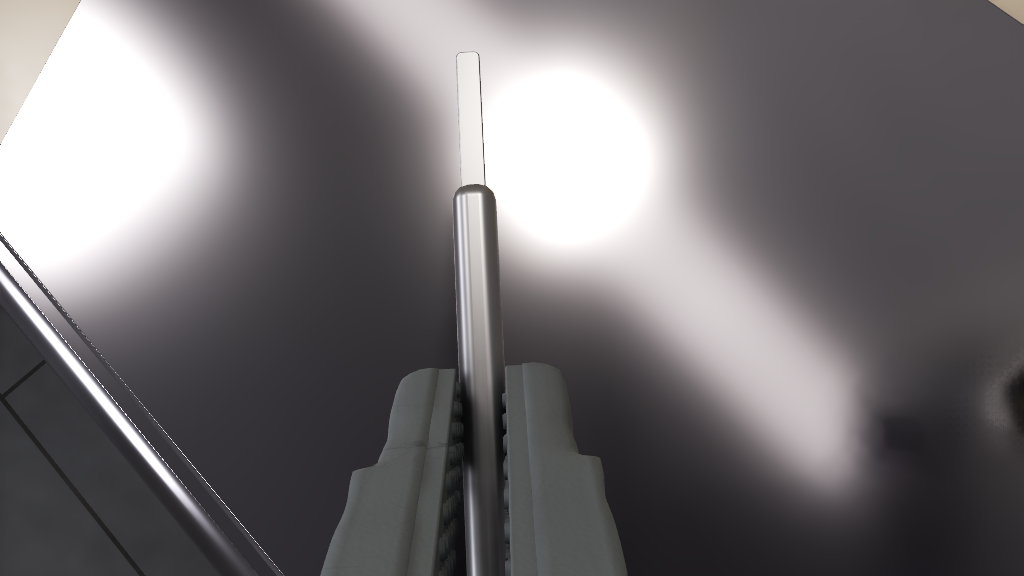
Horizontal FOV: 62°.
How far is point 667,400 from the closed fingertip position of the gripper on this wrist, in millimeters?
65

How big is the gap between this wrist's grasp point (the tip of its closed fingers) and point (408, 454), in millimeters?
38

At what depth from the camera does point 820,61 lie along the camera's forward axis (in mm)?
232

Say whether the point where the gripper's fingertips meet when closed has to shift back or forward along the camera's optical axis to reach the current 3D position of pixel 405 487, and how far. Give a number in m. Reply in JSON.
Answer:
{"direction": "back", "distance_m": 0.046}

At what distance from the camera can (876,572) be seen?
205 mm

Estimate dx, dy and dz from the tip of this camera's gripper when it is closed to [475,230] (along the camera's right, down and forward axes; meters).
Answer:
(-0.002, -0.034, 0.003)

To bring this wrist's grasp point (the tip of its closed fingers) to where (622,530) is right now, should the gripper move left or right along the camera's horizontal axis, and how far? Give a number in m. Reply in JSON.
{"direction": "right", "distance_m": 0.032}

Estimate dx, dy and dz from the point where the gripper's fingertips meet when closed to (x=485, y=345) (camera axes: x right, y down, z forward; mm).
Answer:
(0, -12, -2)

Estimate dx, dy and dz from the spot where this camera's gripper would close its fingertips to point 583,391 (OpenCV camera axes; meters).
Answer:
(0.024, 0.003, 0.047)

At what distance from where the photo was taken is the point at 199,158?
228mm

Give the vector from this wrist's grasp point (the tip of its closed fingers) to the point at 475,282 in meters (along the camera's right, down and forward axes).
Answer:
(-0.002, -0.024, 0.000)

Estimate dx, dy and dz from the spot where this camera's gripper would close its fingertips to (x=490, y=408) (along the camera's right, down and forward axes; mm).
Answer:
(1, 0, -5)

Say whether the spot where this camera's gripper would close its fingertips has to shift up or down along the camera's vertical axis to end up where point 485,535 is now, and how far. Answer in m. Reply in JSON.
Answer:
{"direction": "down", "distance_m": 0.023}

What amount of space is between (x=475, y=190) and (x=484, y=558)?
0.233ft

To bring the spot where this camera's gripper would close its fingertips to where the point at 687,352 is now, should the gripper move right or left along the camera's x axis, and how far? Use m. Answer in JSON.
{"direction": "right", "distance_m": 0.050}

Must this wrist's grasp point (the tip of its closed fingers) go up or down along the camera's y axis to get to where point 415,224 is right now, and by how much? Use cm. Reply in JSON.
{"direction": "up", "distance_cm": 4.0}

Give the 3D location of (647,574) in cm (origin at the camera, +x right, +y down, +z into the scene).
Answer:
(3.3, 6.9, 20.5)

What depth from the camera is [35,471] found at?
107.3cm
